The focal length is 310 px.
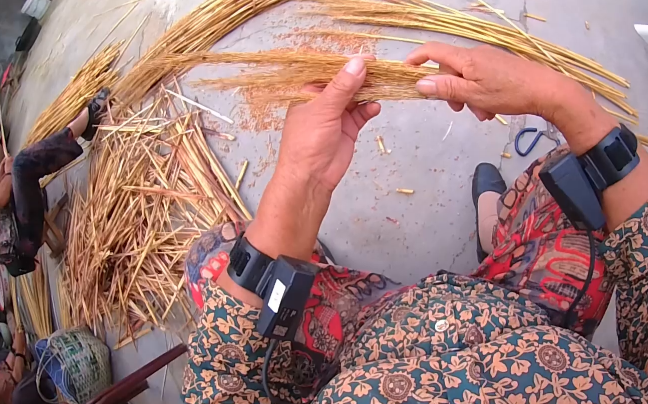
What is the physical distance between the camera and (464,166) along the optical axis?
0.665 metres

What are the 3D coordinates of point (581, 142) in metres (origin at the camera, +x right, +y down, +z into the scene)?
(0.200, -0.054, 0.179)

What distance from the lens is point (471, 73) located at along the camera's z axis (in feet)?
0.719

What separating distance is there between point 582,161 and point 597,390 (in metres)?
0.178

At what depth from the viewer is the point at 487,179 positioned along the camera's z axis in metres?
0.625

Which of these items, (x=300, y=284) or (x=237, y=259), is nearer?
(x=300, y=284)

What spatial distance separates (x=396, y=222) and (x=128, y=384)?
0.911m

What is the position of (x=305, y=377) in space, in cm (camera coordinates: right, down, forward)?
(-2.8, 21.4, 33.4)

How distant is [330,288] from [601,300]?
0.348 m

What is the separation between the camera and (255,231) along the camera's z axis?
0.259 meters

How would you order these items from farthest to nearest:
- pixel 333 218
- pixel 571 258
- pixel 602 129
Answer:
pixel 333 218 > pixel 571 258 > pixel 602 129

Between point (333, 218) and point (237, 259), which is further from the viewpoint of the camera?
point (333, 218)

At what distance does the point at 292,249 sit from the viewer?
26.3 cm

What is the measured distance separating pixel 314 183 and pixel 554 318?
1.014 feet

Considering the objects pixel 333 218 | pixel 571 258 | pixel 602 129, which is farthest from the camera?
pixel 333 218

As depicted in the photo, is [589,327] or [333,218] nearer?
[589,327]

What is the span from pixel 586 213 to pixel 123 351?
1319mm

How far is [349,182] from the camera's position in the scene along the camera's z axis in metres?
0.735

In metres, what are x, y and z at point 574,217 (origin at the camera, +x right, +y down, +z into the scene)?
(0.206, 0.008, 0.194)

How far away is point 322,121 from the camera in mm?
241

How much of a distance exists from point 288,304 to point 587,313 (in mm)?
331

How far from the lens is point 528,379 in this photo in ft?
0.508

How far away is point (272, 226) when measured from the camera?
0.253 metres
